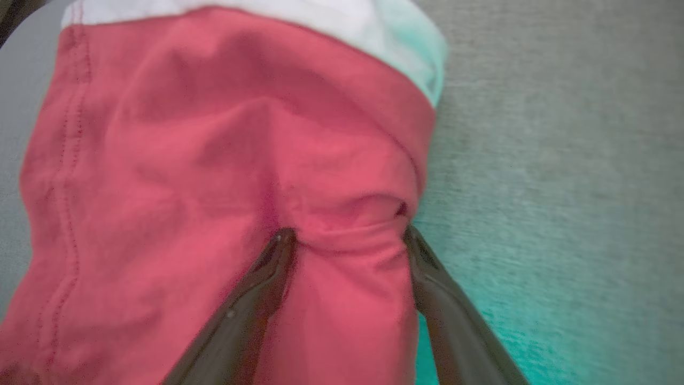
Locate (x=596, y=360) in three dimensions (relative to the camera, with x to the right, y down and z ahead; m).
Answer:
(0.076, 0.044, 0.075)

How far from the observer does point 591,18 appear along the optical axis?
92 millimetres

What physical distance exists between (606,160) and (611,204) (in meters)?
0.01

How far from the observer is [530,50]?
9.6 cm

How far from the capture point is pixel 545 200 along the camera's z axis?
8.5 centimetres

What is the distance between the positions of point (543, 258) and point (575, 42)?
80 mm

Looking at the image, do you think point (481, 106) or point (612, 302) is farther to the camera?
point (481, 106)

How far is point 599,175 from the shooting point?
0.269ft

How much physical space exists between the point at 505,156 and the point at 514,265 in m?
0.04

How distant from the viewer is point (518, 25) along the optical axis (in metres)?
0.10

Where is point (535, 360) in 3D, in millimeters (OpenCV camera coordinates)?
(61, 46, 81)

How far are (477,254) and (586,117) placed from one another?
59 millimetres

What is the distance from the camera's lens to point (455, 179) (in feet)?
0.31

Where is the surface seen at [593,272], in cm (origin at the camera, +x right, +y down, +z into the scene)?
(7.8, 1.8, 7.8)

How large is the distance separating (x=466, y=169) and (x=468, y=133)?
14 millimetres

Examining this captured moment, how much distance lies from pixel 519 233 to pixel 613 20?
0.290 ft

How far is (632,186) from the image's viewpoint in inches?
3.10

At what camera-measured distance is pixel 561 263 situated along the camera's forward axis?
0.08 m

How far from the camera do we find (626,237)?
0.253ft
